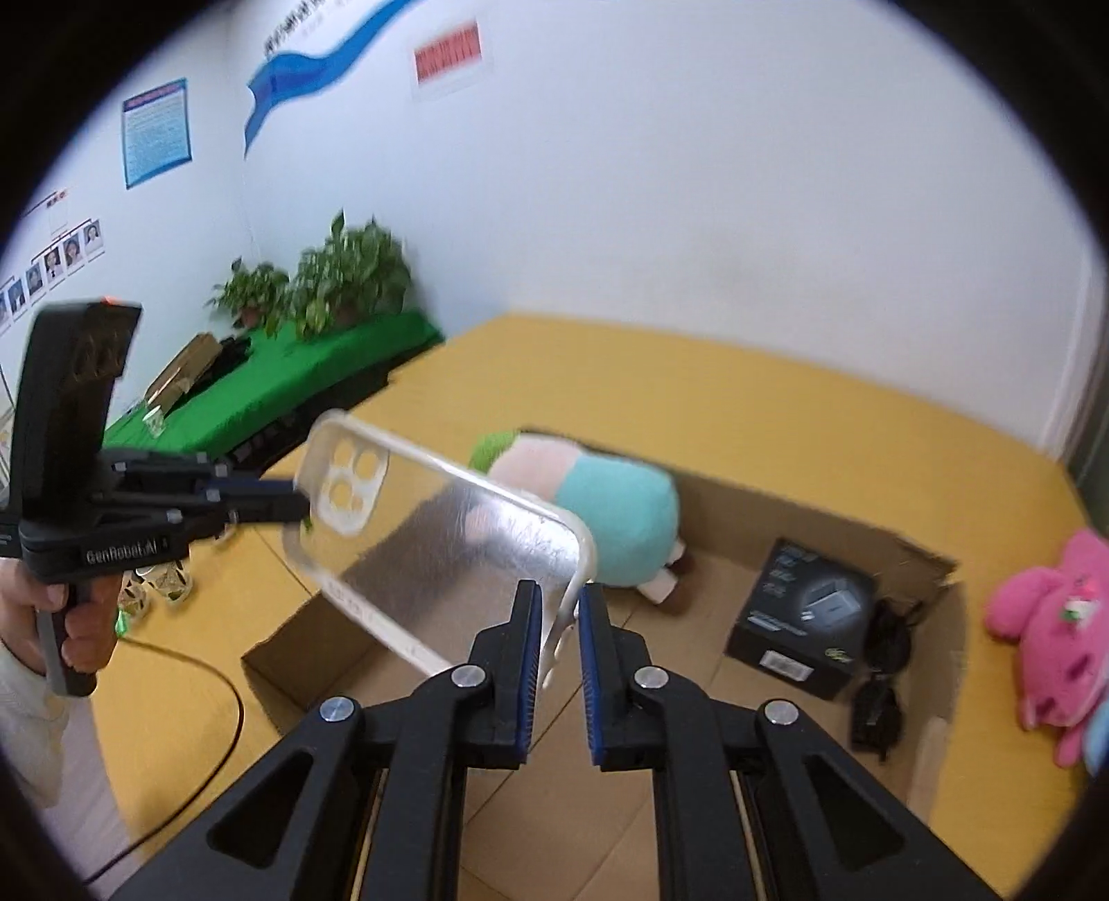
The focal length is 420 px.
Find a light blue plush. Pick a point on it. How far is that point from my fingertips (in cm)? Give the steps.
Where the fingertips would meet: at (560, 593), depth ≈ 12.9 cm
Light blue plush: at (625, 502), depth ≈ 29.9 cm
Ahead = object depth − fingertip depth = 29.9 − 12.9 = 17.0 cm
Right of the fingertips ≈ 4.7 cm
Down from the fingertips ≈ -1.9 cm
Straight-line distance = √(ahead² + right² + down²) = √(17.0² + 4.7² + (-1.9)²) = 17.7 cm
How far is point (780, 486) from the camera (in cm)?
43.8
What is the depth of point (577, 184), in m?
0.72
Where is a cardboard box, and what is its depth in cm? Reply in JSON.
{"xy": [556, 830], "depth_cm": 20.2}
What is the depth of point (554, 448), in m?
0.34
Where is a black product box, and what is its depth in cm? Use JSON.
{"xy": [802, 624], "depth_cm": 25.0}
